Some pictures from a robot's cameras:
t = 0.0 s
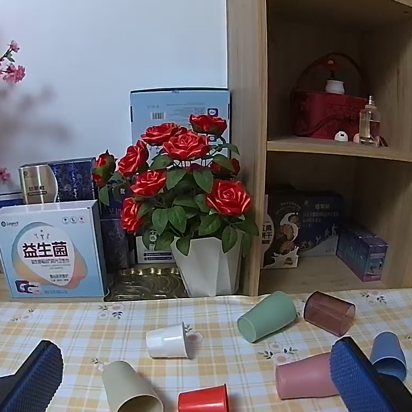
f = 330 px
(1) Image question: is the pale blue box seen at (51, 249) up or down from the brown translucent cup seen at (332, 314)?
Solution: up
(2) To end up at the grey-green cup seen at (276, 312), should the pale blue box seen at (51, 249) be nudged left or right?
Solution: right
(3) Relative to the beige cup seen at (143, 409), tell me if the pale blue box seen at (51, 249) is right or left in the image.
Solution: left
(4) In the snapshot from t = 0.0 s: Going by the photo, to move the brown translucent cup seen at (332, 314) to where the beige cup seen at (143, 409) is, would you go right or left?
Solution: left
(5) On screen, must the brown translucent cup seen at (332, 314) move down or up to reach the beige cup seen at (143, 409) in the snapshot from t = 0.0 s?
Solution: down
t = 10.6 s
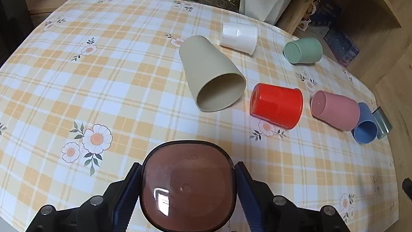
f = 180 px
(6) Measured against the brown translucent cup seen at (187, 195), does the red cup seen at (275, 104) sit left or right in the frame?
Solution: right
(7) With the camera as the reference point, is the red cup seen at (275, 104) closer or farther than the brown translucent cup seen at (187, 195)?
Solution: farther
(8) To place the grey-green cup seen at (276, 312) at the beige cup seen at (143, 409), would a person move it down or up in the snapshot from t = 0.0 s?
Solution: down
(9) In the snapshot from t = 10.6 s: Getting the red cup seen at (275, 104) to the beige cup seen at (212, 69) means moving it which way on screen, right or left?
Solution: left
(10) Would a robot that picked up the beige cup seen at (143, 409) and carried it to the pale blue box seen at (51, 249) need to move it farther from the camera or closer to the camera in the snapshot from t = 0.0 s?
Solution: farther
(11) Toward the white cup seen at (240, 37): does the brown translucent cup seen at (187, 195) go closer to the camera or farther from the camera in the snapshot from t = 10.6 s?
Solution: farther
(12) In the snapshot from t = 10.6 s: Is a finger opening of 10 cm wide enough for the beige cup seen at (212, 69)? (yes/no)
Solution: yes
